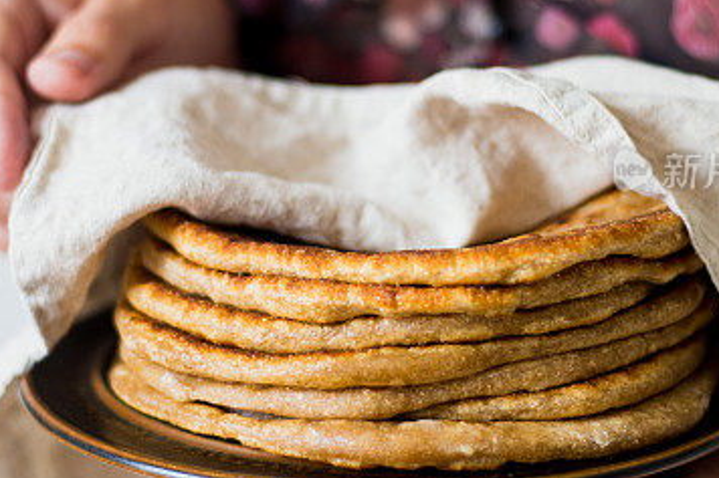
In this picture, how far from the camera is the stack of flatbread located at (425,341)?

Looks like 605 millimetres.

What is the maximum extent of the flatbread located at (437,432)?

It comes to about 200 millimetres.

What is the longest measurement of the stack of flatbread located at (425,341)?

It's 207 millimetres long.

